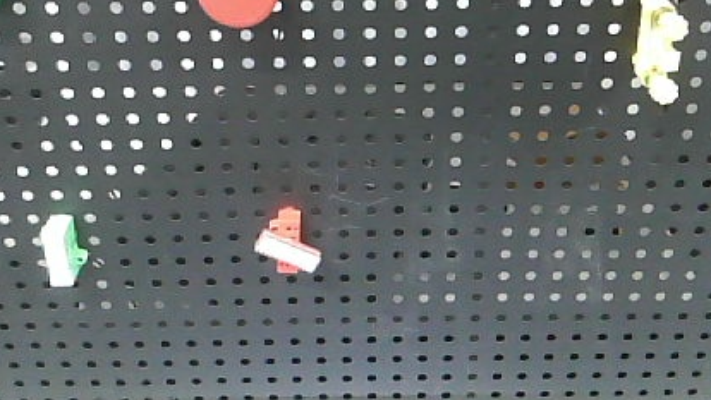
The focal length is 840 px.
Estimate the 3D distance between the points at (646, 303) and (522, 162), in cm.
13.1
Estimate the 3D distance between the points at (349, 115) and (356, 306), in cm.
12.9
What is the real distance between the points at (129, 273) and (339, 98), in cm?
16.8
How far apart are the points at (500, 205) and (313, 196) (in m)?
0.106
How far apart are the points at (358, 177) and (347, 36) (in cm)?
8.5
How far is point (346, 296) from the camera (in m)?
0.507
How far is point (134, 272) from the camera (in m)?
0.496
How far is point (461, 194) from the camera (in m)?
0.479
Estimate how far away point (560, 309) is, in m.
0.517
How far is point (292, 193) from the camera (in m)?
0.476
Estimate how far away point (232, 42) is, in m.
0.433
